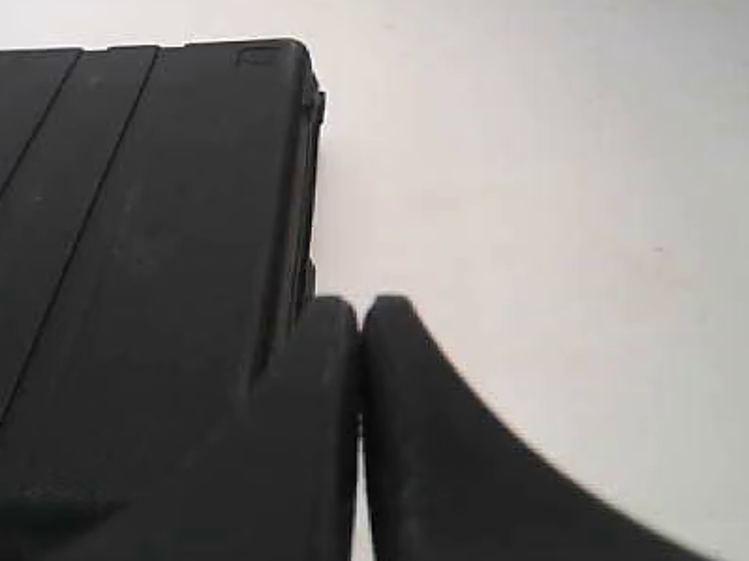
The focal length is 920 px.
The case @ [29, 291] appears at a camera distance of 31.0 cm.
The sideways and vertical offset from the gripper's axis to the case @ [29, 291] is 10.5 cm to the left and 7.6 cm down.
